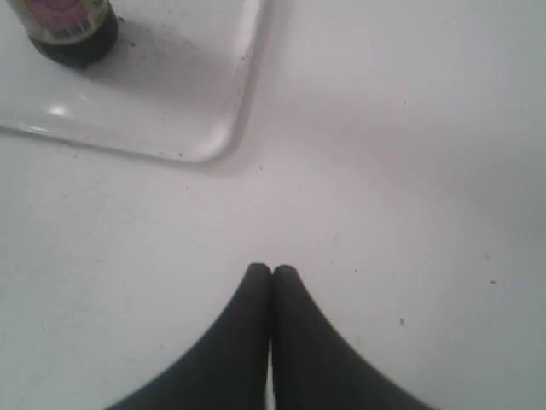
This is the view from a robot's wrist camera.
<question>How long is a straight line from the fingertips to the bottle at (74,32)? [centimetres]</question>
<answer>26.4 cm.</answer>
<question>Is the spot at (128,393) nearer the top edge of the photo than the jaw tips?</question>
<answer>No.</answer>
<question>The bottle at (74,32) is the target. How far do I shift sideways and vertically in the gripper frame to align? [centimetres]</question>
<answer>Left by 13.5 cm and up by 7.0 cm.</answer>
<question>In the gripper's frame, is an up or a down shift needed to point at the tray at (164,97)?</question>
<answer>Up.</answer>
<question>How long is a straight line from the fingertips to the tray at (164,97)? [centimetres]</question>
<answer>25.6 cm.</answer>
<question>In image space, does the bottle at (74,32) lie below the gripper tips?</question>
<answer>No.</answer>
